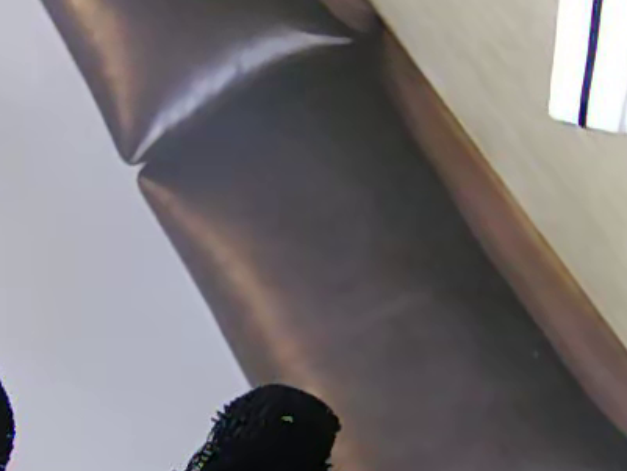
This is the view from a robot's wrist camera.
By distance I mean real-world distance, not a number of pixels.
The direct distance between the point at (372, 435) and the point at (466, 57) works out to twenty-five centimetres.
The range from the camera to the point at (372, 435) is fifty-six centimetres.
Between the point at (133, 8) and the point at (566, 299), the distance is forty-one centimetres.
From the lens, the point at (330, 135) is about sixty-six centimetres away.
Taking the point at (466, 57) as the reference, the point at (396, 133) is farther away by nine centimetres.
The distance from the camera to the point at (566, 299) is fifty-eight centimetres.
Measured from the camera, the point at (211, 147) is sixty-seven centimetres away.
Seen from the camera, the point at (133, 8) lies at a depth of seventy-two centimetres.
